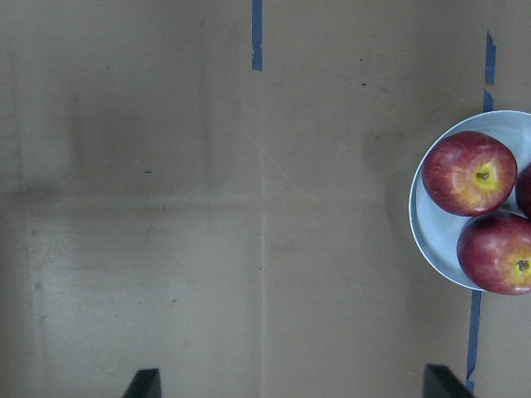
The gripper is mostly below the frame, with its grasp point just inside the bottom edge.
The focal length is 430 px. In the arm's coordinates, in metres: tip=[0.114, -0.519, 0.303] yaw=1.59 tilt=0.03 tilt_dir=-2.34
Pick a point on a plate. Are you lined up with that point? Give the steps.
Plate: pixel (526, 133)
Going straight down, the gripper lands at: (275, 255)
Error right in the image ≈ 0.257 m
Error up in the image ≈ 0.125 m
Image right, in the arm's axes = (cos(yaw), sin(yaw)) = (cos(1.59), sin(1.59)) = (-0.019, 1.000)
Image up, in the arm's axes = (-sin(yaw), cos(yaw)) = (-1.000, -0.019)
Move = error right × image right + error up × image up = 0.257 × (-0.019, 1.000) + 0.125 × (-1.000, -0.019) = (-0.130, 0.255) m
Goal = tip + move = (0.114, -0.519) + (-0.130, 0.255) = (-0.016, -0.264) m
Distance to move = √((-0.130)² + 0.255²) = 0.286 m
Lined up (within 0.02 m)? 0.286 ≥ 0.02, so no
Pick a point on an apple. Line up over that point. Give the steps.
Apple: pixel (469, 170)
Going straight down, the gripper lands at: (275, 255)
Error right in the image ≈ 0.171 m
Error up in the image ≈ 0.086 m
Image right, in the arm's axes = (cos(yaw), sin(yaw)) = (cos(1.59), sin(1.59)) = (-0.019, 1.000)
Image up, in the arm's axes = (-sin(yaw), cos(yaw)) = (-1.000, -0.019)
Move = error right × image right + error up × image up = 0.171 × (-0.019, 1.000) + 0.086 × (-1.000, -0.019) = (-0.089, 0.169) m
Goal = tip + move = (0.114, -0.519) + (-0.089, 0.169) = (0.025, -0.350) m
Distance to move = √((-0.089)² + 0.169²) = 0.191 m
Lined up already (within 0.02 m)? 0.191 ≥ 0.02, so no
